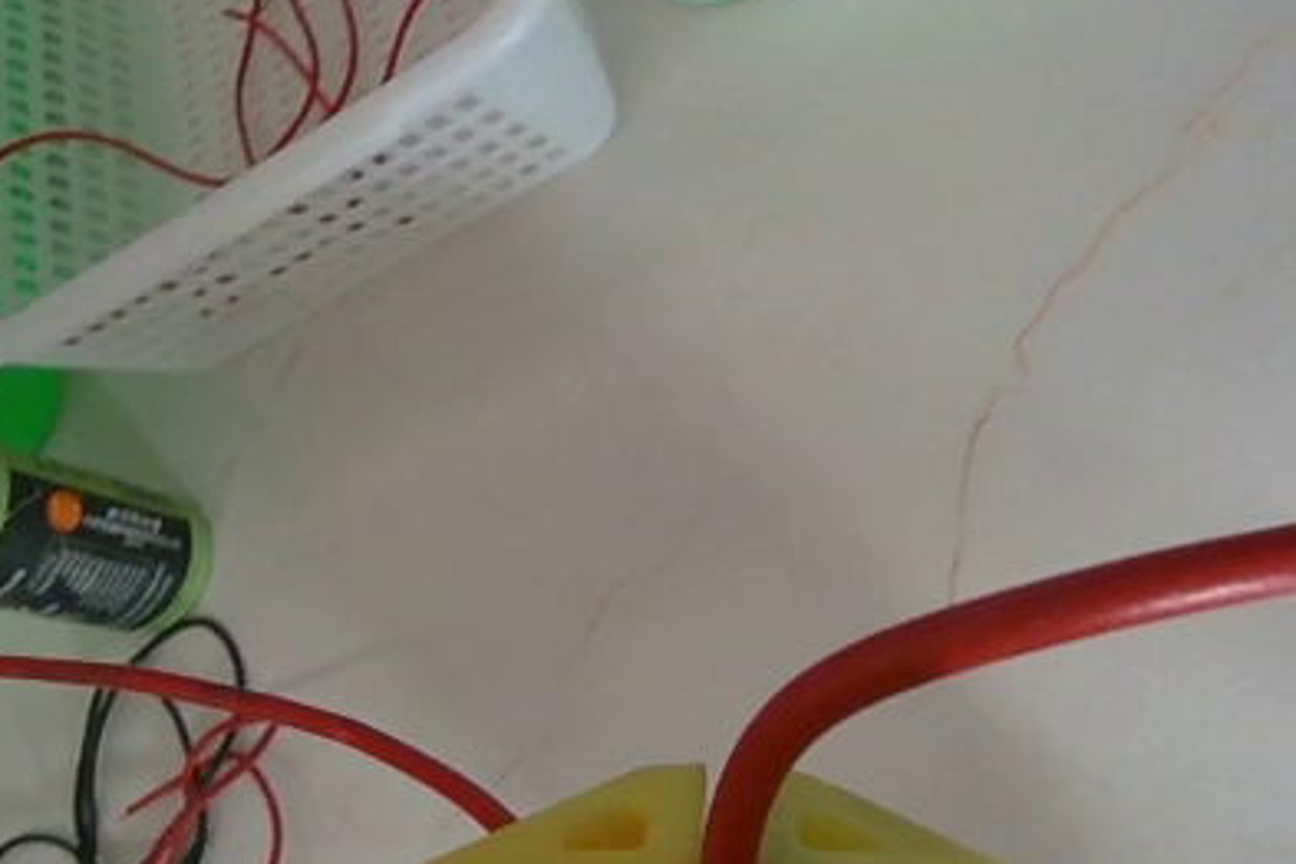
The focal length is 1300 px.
Seen from the camera, the black label lies at a depth of 0.405 m.
The breadth of the black label is about 0.045 m.
